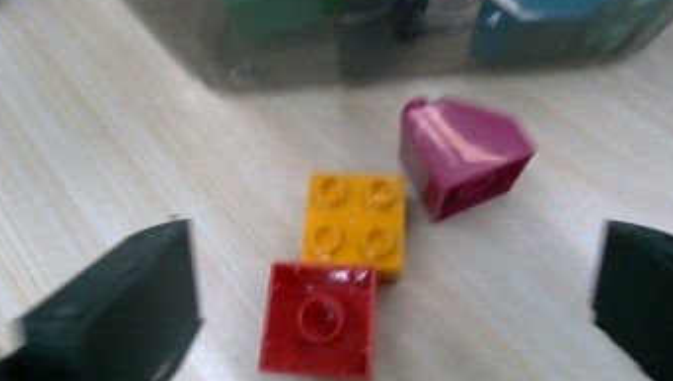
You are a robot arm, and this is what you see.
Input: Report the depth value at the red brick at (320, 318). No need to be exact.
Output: 126 millimetres.
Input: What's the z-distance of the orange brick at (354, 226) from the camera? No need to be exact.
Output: 136 millimetres.
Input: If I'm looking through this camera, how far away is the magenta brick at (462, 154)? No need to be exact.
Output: 128 millimetres.
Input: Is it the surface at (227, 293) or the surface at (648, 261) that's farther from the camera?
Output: The surface at (227, 293).
